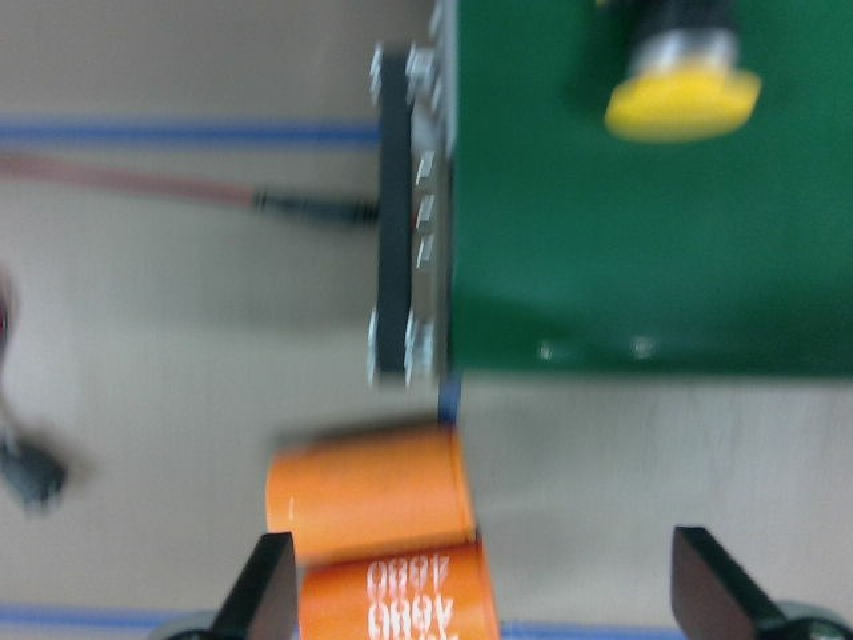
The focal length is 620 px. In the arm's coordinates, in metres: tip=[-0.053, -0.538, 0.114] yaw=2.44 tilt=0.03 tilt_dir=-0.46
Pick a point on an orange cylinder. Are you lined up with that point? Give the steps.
Orange cylinder: at (377, 494)
Where the gripper would land: (466, 414)
Error right in the image ~ -0.037 m
Error up in the image ~ -0.022 m
Image right, in the arm's axes = (cos(yaw), sin(yaw)) = (cos(2.44), sin(2.44)) = (-0.764, 0.645)
Image up, in the arm's axes = (-sin(yaw), cos(yaw)) = (-0.645, -0.764)
Move = error right * image right + error up * image up = -0.037 * (-0.764, 0.645) + (-0.022) * (-0.645, -0.764) = (0.042, -0.007) m
Target = tip + move = (-0.053, -0.538) + (0.042, -0.007) = (-0.011, -0.545) m
Distance to move = sqrt(0.042**2 + (-0.007)**2) = 0.043 m
Lined up (within 0.02 m)? 0.043 >= 0.02, so no
